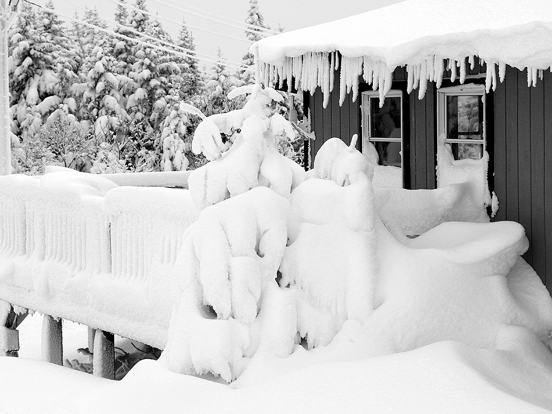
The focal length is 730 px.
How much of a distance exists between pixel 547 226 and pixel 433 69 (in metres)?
1.96

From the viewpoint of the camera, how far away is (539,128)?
7.37 m

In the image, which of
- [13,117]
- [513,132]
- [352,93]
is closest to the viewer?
[513,132]

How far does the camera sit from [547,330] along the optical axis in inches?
279

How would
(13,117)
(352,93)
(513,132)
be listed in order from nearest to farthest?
(513,132)
(352,93)
(13,117)

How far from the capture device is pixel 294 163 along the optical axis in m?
6.94

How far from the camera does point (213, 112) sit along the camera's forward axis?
37844 mm

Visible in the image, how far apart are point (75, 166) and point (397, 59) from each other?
27.4m

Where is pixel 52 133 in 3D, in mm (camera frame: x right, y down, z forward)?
(-9863, -3248, 32058)

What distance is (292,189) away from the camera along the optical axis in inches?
271

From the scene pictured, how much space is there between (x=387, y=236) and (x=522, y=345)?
1.49m

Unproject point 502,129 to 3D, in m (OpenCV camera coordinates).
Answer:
(2.40, -0.82, 7.76)

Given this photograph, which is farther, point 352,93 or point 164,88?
point 164,88

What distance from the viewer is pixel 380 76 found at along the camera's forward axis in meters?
7.93

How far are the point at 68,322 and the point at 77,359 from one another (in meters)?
9.45

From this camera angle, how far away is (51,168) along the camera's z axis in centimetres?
1111

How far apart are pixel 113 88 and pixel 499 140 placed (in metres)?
31.2

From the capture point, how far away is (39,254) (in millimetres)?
9570

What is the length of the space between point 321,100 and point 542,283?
428 cm

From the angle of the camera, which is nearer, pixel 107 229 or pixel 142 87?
pixel 107 229

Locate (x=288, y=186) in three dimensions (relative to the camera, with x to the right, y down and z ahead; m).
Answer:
(0.11, -0.18, 6.63)

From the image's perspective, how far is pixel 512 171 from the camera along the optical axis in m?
7.70

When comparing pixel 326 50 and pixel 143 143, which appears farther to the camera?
pixel 143 143
